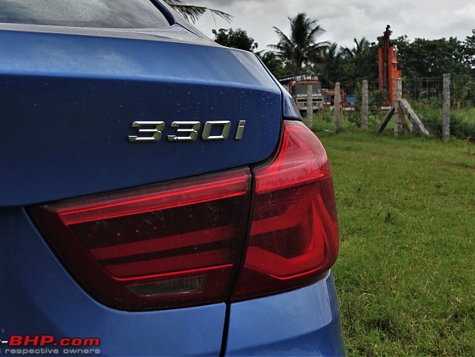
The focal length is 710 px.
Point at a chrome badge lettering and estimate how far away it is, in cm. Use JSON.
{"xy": [185, 130], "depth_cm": 90.1}
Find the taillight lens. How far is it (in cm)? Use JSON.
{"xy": [203, 233], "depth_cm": 90.4}
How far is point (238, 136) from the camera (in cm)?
91.3
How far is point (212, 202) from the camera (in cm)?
90.5
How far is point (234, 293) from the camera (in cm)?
91.0
